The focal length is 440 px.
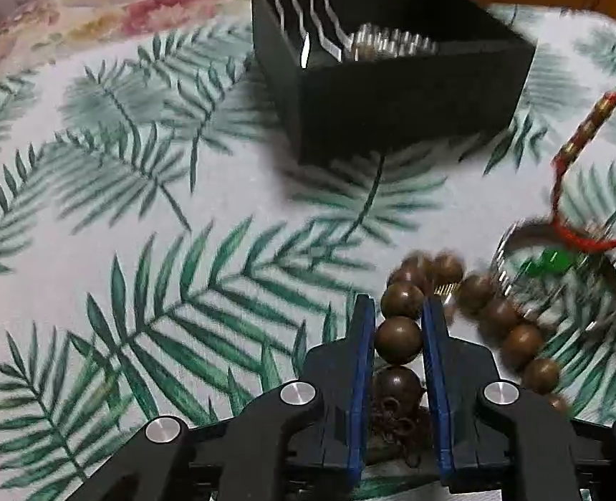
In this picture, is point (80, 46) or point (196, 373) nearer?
point (196, 373)

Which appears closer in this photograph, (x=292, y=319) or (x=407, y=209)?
(x=292, y=319)

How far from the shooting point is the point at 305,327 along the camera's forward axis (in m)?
0.160

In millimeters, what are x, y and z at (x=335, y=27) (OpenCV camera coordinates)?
(13, -140, 253)

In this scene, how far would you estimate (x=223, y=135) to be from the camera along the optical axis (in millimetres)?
227

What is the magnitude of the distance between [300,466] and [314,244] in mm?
118

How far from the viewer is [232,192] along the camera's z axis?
0.661ft

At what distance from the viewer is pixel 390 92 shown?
0.611 feet

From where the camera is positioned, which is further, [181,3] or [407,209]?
[181,3]

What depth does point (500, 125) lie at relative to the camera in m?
0.226

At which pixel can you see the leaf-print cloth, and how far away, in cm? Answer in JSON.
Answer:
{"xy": [150, 271], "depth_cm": 17.6}

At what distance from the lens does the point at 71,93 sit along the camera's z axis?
0.261 meters

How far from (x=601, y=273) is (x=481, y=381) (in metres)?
0.125

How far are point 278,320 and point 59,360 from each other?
9.0 cm

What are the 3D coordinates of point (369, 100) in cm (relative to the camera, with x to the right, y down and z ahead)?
(2.6, -6.7, 18.7)

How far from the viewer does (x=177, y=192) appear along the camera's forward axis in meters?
0.202

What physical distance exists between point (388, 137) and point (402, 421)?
14.1 centimetres

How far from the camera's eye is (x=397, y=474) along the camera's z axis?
12.5 cm
